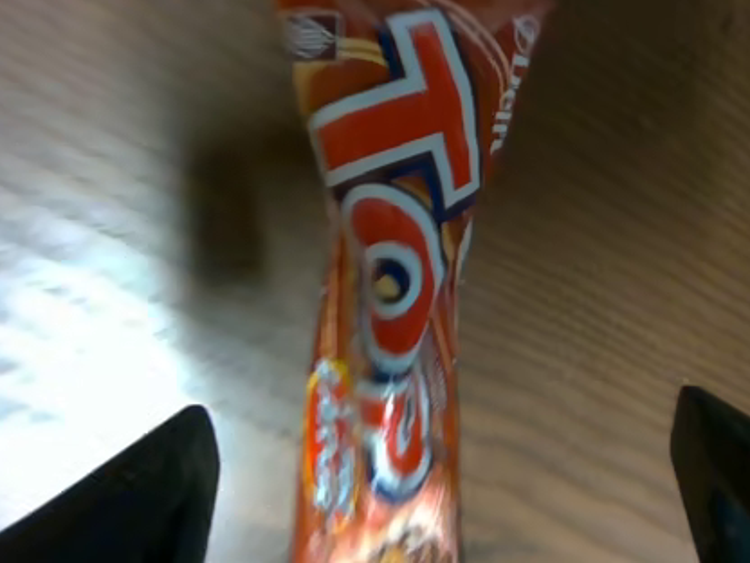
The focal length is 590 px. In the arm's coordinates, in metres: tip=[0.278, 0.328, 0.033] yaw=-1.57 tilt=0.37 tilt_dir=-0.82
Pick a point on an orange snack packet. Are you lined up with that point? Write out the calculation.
Orange snack packet: at (392, 275)
Going straight down, the gripper lands at: (411, 413)
Gap right in the picture: about -0.005 m
Gap up in the picture: about 0.027 m
Picture right, in the arm's axes = (cos(yaw), sin(yaw)) = (cos(-1.57), sin(-1.57)) = (0.001, -1.000)
Picture up, in the arm's axes = (-sin(yaw), cos(yaw)) = (1.000, 0.001)
Move = gap right * picture right + gap up * picture up = -0.005 * (0.001, -1.000) + 0.027 * (1.000, 0.001) = (0.027, 0.005) m
New position = tip + move = (0.278, 0.328) + (0.027, 0.005) = (0.305, 0.333) m
Distance to move = sqrt(0.027^2 + 0.005^2) = 0.027 m
Lined up (within 0.02 m)? 0.027 >= 0.02, so no
